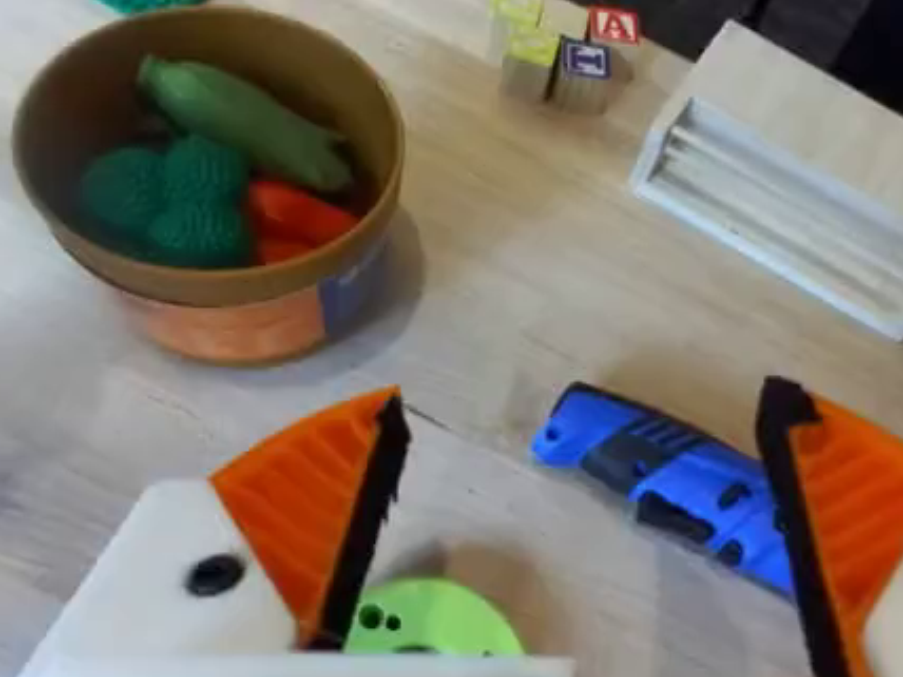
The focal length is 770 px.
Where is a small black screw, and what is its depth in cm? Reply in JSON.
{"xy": [218, 574], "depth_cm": 11.7}
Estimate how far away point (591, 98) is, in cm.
47.4
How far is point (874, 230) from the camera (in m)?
0.431
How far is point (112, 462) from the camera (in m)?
0.332
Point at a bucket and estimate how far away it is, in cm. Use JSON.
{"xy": [245, 315], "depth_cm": 29.9}
